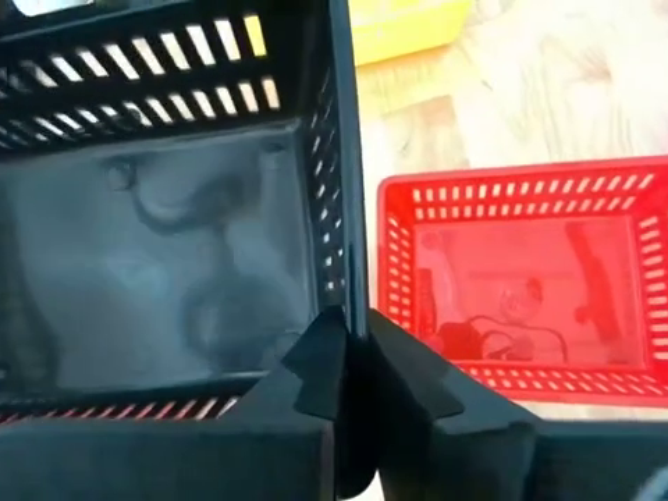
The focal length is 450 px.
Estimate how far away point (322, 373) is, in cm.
7.2
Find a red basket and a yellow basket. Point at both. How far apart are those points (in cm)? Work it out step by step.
Red basket: pixel (553, 263), depth ≈ 26.1 cm
Yellow basket: pixel (398, 27), depth ≈ 29.1 cm
Gap in the image plane ≈ 17.4 cm
Depth gap = 29.1 − 26.1 = 3.0 cm
Straight-line distance = √(gap in the image plane² + depth gap²) = √(17.4² + 3.0²) = 17.7 cm
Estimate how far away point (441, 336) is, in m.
0.270
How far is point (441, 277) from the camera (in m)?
0.277
